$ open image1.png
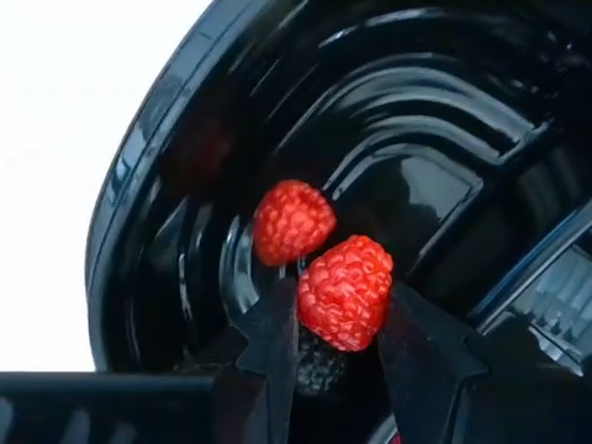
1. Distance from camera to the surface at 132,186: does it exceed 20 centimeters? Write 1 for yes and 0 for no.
0
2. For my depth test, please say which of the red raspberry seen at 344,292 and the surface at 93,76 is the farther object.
surface at 93,76
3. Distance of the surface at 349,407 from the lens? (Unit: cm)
11.3
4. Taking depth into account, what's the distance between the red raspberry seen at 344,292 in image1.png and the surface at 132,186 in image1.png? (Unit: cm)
5.6
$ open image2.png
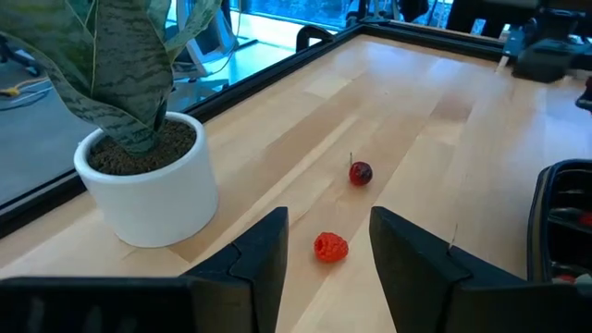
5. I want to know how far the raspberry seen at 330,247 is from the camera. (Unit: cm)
23.0
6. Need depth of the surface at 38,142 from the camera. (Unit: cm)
164.4
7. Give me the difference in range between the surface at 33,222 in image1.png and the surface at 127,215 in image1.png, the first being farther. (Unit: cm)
3.6
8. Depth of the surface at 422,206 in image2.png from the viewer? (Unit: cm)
28.3
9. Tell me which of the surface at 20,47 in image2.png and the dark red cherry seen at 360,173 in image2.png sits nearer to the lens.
surface at 20,47 in image2.png
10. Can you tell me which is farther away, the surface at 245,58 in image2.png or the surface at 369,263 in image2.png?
surface at 245,58 in image2.png
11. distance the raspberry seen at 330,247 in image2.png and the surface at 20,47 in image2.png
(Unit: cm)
21.6
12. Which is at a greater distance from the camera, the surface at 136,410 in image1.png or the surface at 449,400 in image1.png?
surface at 449,400 in image1.png
